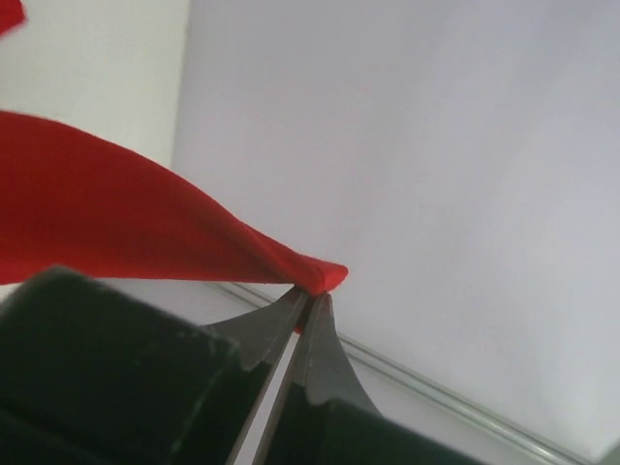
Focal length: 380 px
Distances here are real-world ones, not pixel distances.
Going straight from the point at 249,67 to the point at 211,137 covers 5.0 inches.
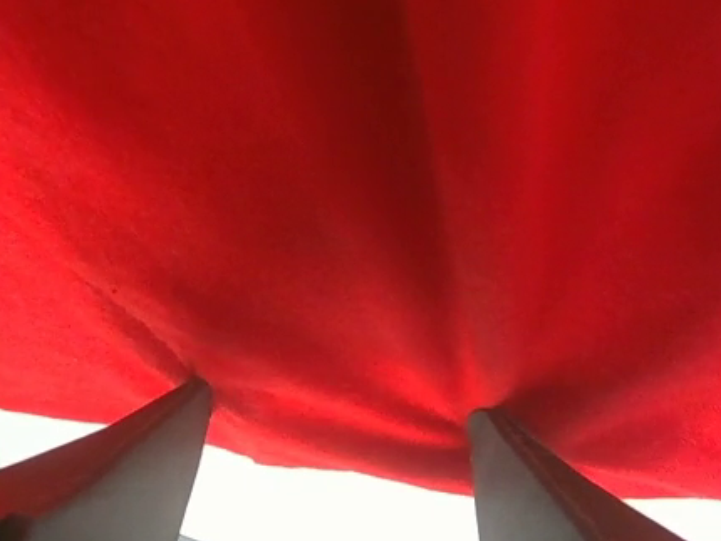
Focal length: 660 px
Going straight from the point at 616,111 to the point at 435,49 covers 1.0 inches.
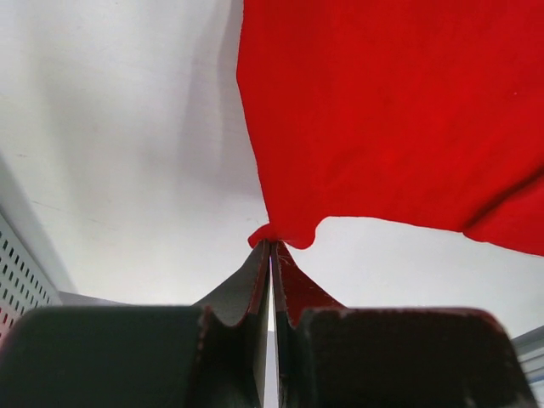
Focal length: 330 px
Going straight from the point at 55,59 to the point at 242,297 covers 5.8 inches.
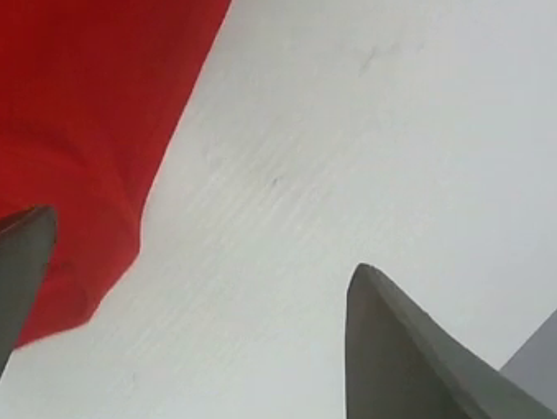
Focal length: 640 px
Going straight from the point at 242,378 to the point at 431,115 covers 6.1 inches.
